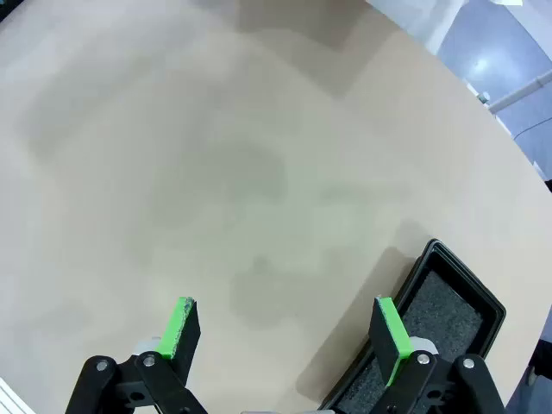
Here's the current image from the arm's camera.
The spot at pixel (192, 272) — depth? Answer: The depth is 9.6 in.
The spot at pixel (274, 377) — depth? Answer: The depth is 9.5 in.
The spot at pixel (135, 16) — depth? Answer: The depth is 10.5 in.
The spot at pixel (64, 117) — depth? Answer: The depth is 9.5 in.
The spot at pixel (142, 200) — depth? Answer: The depth is 9.6 in.
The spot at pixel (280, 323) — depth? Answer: The depth is 9.8 in.
